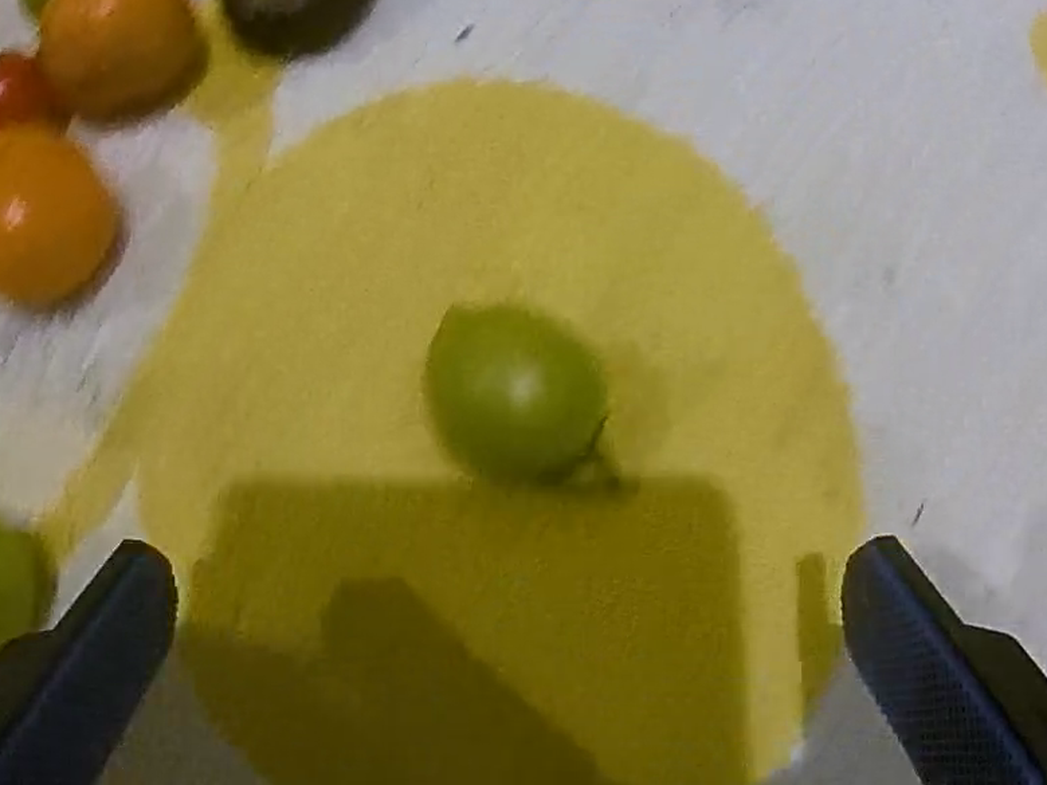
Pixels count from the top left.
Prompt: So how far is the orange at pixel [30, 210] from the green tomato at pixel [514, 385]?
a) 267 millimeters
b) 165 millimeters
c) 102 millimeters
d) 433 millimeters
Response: c

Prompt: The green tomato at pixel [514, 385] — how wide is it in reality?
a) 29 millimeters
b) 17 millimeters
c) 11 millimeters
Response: a

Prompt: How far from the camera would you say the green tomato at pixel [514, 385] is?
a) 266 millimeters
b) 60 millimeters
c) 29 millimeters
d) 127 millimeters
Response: d

